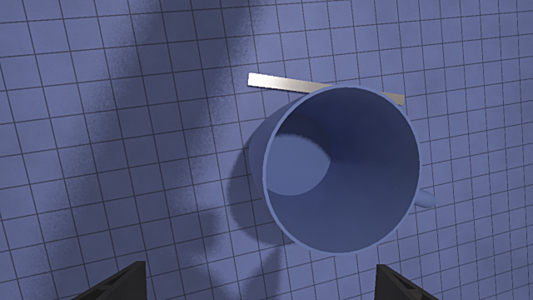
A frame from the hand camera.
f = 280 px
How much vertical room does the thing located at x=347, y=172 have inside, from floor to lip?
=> 89 millimetres
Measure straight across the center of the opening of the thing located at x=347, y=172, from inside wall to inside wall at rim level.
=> 80 millimetres
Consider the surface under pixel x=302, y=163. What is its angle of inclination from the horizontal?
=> 0 degrees
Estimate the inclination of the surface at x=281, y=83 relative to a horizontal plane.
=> 1 degree
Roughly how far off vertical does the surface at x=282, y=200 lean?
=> 6 degrees
